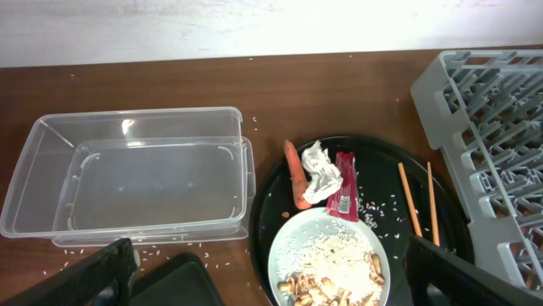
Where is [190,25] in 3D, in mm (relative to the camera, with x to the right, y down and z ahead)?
(-166, -259, 564)

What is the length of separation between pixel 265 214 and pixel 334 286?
0.155 metres

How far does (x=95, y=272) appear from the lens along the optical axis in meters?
0.075

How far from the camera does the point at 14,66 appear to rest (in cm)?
60.9

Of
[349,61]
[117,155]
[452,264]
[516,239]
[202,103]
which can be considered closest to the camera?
[452,264]

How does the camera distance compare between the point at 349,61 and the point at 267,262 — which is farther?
the point at 349,61

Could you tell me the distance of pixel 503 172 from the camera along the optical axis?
1.679 ft

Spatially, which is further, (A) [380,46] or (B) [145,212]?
(A) [380,46]

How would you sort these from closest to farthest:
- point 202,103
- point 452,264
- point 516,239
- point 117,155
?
point 452,264 → point 516,239 → point 117,155 → point 202,103

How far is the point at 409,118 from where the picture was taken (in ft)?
1.934

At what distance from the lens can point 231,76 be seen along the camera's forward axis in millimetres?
620

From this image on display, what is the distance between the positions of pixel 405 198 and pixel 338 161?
0.448ft

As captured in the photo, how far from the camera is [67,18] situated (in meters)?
0.521

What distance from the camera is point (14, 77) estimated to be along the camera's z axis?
0.598 metres

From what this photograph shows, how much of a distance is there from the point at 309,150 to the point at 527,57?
50.4 centimetres

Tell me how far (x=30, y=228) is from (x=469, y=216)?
2.302 ft

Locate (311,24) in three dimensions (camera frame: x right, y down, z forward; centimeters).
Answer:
(8.5, -27.6, 59.2)

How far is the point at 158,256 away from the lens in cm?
43.8

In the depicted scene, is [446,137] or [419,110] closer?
[446,137]

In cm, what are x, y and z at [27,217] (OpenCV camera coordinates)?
(-36.6, 9.7, 41.1)

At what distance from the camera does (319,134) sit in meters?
0.560

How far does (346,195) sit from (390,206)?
8.9cm

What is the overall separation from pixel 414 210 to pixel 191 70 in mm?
538
